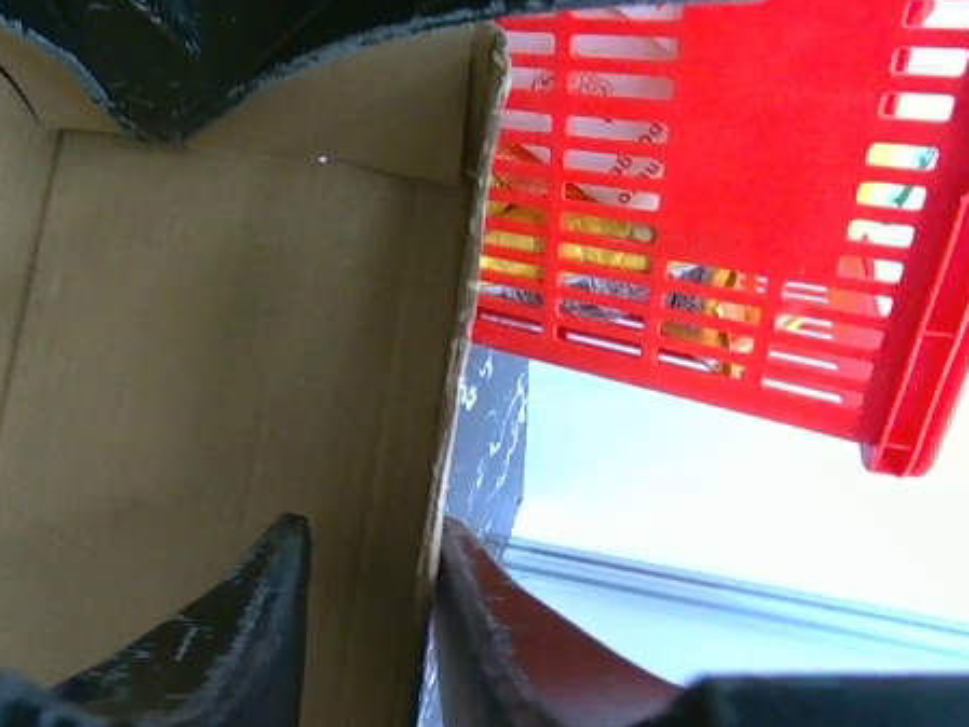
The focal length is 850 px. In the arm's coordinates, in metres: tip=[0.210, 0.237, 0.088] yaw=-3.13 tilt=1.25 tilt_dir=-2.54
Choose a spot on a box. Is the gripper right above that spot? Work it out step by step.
Box: pixel (16, 369)
Spot straight below the gripper: (356, 541)
Error right in the image ~ -0.001 m
Error up in the image ~ 0.026 m
Image right, in the arm's axes = (cos(yaw), sin(yaw)) = (cos(-3.13), sin(-3.13)) = (-1.000, -0.012)
Image up, in the arm's axes = (-sin(yaw), cos(yaw)) = (0.012, -1.000)
Move = error right * image right + error up * image up = -0.001 * (-1.000, -0.012) + 0.026 * (0.012, -1.000) = (0.001, -0.026) m
Goal = tip + move = (0.210, 0.237) + (0.001, -0.026) = (0.211, 0.211) m
Distance to move = sqrt(0.001**2 + (-0.026)**2) = 0.026 m
Lined up (within 0.02 m)? 0.026 >= 0.02, so no
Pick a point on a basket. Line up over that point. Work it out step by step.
Basket: pixel (765, 208)
Spot straight below the gripper: (356, 541)
Error right in the image ~ 0.268 m
Error up in the image ~ 0.044 m
Image right, in the arm's axes = (cos(yaw), sin(yaw)) = (cos(-3.13), sin(-3.13)) = (-1.000, -0.012)
Image up, in the arm's axes = (-sin(yaw), cos(yaw)) = (0.012, -1.000)
Move = error right * image right + error up * image up = 0.268 * (-1.000, -0.012) + 0.044 * (0.012, -1.000) = (-0.267, -0.047) m
Goal = tip + move = (0.210, 0.237) + (-0.267, -0.047) = (-0.057, 0.190) m
Distance to move = sqrt((-0.267)**2 + (-0.047)**2) = 0.271 m
Already lined up (within 0.02 m)? 0.271 >= 0.02, so no
